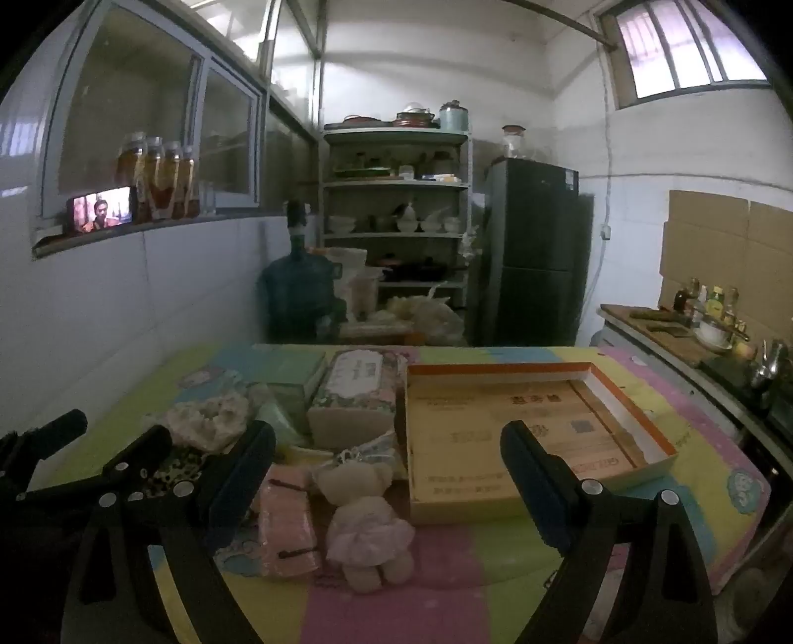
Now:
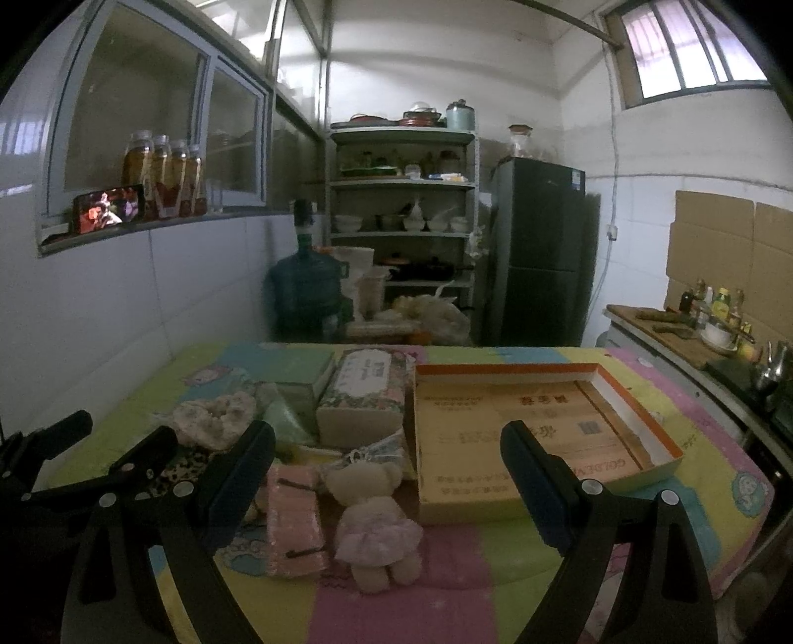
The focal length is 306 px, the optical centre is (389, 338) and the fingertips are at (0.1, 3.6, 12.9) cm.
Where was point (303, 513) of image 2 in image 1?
[294, 513]
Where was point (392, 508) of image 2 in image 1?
[383, 508]
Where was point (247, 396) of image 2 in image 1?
[239, 397]
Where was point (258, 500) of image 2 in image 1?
[254, 500]
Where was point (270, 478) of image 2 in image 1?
[264, 478]
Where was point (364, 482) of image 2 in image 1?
[355, 483]
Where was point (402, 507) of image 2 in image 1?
[393, 507]
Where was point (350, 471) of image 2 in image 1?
[341, 472]
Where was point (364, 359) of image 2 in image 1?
[355, 360]
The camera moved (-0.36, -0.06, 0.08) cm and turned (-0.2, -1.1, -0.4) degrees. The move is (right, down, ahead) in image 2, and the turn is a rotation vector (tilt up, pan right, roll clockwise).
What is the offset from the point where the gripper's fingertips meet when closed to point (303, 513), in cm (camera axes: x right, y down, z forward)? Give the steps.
In image 1: (294, 513)
Lens distortion: too large to triangulate
Depth by eye ≈ 19.6 cm
Right of the camera ≈ -6.5 cm
Down from the camera ≈ 13.1 cm
From the fingertips = (right, down, depth) - fingertips = (-6.5, 13.1, 19.6) - (0.1, 3.6, 12.9) = (-6.6, 9.5, 6.7) cm
If I closed now, would that point be between the fingertips? no
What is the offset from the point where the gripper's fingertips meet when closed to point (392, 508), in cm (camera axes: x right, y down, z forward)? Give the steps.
In image 1: (383, 508)
Lens distortion: too large to triangulate
Depth by eye ≈ 20.0 cm
Right of the camera ≈ 0.2 cm
Down from the camera ≈ 12.5 cm
From the fingertips = (right, down, depth) - fingertips = (0.2, 12.5, 20.0) - (0.1, 3.6, 12.9) = (0.1, 8.9, 7.1) cm
If I closed now, would that point be between the fingertips? no
